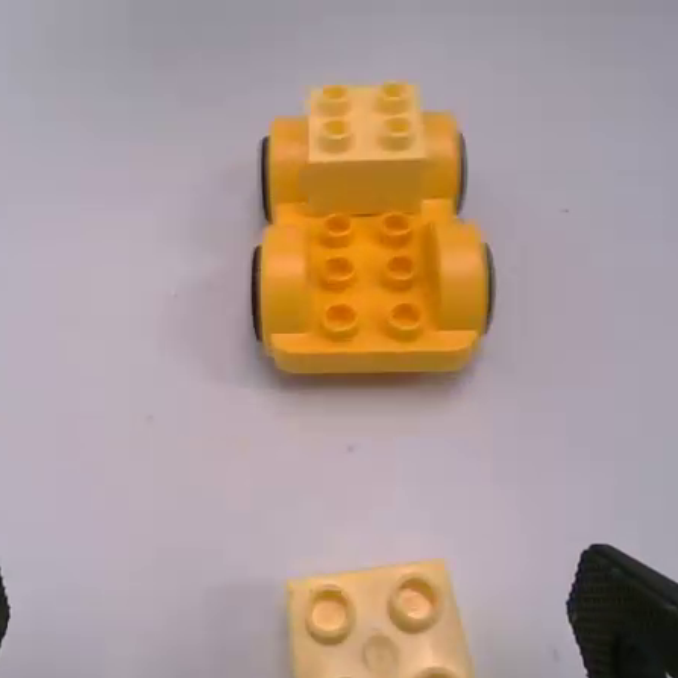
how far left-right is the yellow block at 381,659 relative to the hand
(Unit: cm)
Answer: right by 1.6
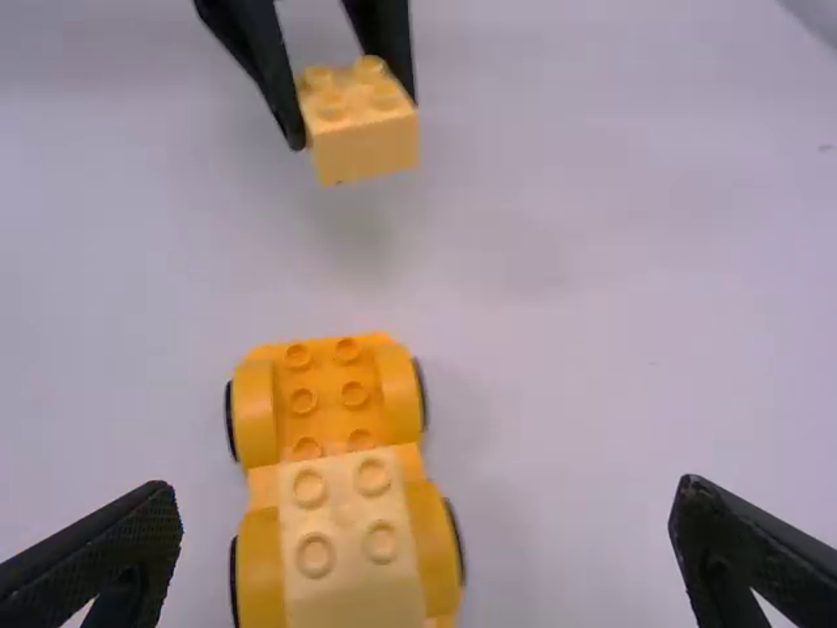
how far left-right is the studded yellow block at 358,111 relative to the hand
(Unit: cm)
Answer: left by 1.8
